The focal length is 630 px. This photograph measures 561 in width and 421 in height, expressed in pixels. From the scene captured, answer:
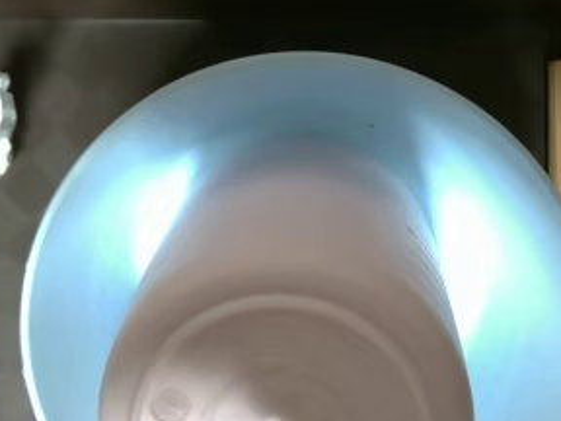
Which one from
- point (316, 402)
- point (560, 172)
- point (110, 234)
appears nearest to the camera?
point (316, 402)

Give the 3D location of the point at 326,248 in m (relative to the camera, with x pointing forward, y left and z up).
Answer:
(0.100, -0.007, -0.006)

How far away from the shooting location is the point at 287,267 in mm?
97

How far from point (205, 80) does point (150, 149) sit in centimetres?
1.8

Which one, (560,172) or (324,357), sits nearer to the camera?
(324,357)

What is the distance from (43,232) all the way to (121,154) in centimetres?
2.3

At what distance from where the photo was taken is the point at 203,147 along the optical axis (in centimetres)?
13.1

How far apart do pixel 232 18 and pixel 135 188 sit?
0.202 feet

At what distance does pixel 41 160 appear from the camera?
0.588 feet

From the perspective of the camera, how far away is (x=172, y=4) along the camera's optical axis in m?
0.168

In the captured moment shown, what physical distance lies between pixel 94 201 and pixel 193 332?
0.050 meters

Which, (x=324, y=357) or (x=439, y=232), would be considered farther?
(x=439, y=232)

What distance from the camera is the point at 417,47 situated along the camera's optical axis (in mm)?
168

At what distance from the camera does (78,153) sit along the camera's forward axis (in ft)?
0.584

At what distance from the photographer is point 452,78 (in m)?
0.169

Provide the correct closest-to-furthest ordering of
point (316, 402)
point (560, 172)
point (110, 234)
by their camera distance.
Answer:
point (316, 402) < point (110, 234) < point (560, 172)

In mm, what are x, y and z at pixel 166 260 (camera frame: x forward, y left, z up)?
(107, 19, -8)

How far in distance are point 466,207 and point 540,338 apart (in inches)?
1.26

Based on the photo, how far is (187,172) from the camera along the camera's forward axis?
13.3 centimetres

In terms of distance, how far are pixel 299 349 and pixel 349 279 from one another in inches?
0.51

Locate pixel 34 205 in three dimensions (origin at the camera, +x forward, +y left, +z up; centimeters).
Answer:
(18.2, 7.1, 0.2)

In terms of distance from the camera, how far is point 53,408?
140 mm

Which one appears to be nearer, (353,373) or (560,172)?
(353,373)
